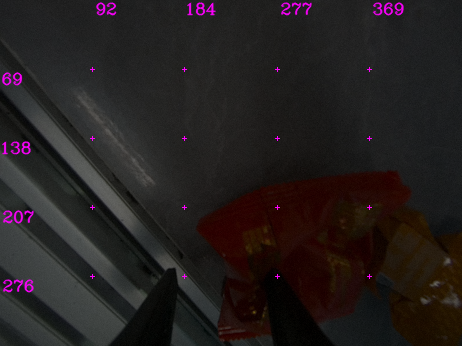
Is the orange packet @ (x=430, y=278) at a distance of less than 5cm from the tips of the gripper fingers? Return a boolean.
False
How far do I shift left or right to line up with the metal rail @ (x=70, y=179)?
Left 7.9cm
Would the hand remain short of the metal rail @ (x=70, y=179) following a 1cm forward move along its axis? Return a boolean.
True
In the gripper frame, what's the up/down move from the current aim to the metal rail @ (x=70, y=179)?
Up 3.5cm
